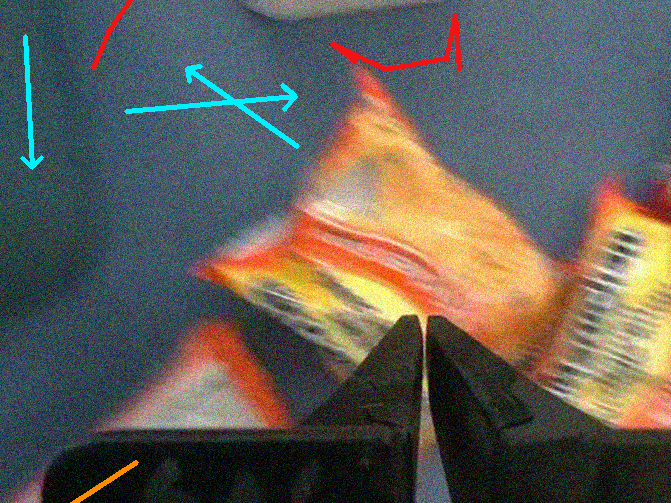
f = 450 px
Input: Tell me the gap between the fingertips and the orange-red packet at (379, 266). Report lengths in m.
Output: 0.069 m.
